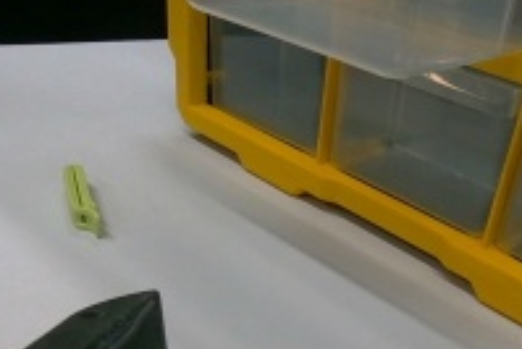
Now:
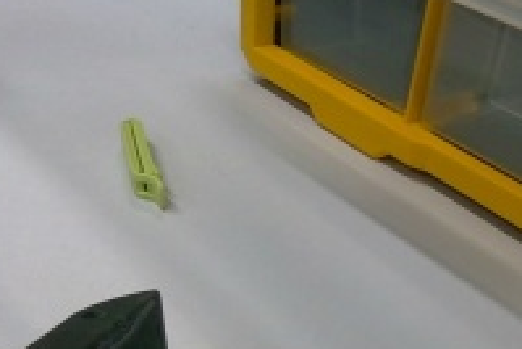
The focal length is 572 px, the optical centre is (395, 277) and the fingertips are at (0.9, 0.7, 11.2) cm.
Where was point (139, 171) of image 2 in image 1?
[78, 206]
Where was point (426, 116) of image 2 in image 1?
[334, 157]
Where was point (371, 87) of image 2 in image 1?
[293, 137]
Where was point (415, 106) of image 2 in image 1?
[324, 149]
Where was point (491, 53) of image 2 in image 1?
[392, 106]
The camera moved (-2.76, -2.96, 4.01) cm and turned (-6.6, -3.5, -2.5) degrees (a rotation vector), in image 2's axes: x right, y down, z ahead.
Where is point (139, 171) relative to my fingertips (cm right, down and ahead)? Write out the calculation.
Match in image 1: (78, 206)
Lens distortion: small
Corrected for the turn = (78, 206) rotated by (6.6, 3.5, 2.5) degrees = (121, 128)
Disparity in y = 128 − 171 = -43 px
Pixels from centre = 128 − 277 = -149 px
Depth = (focal length × move down − pixels from centre × move ahead) ÷ disparity = (572 × (-2.96) − (-149) × 4.01) ÷ (-43) = (-1693.12 − (-597.49)) ÷ (-43) = -1095.63 ÷ (-43) = 25.5 cm
Right of the camera = (x − centre x) × depth ÷ focal length = (139 − 395) × 25.5 ÷ 572 = -11.4 cm
Down from the camera = (y − centre y) × depth ÷ focal length = (171 − 277) × 25.5 ÷ 572 = -4.7 cm
From the fingertips = (right, down, depth) − fingertips = (-11.4, -4.7, 25.5) − (0.9, 0.7, 11.2) = (-12.3, -5.4, 14.3) cm
Is that point where the fingertips would close? no
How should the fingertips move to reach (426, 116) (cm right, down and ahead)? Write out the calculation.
Match in image 1: (334, 157)
Lens distortion: small
Corrected for the turn = (334, 157) rotated by (6.6, 3.5, 2.5) degrees = (375, 85)
Disparity in x = 375 − 426 = -51 px
Pixels from centre = 375 − 395 = -20 px
Depth = (focal length × move right − pixels from centre × move ahead) ÷ disparity = (572 × (-2.76) − (-20) × 4.01) ÷ (-51) = (-1578.72 − (-80.2)) ÷ (-51) = -1498.52 ÷ (-51) = 29.4 cm
Right of the camera = (x − centre x) × depth ÷ focal length = (426 − 395) × 29.4 ÷ 572 = 1.6 cm
Down from the camera = (y − centre y) × depth ÷ focal length = (116 − 277) × 29.4 ÷ 572 = -8.3 cm
From the fingertips = (right, down, depth) − fingertips = (1.6, -8.3, 29.4) − (0.9, 0.7, 11.2) = (0.7, -9.0, 18.2) cm
Is that point where the fingertips would close? no
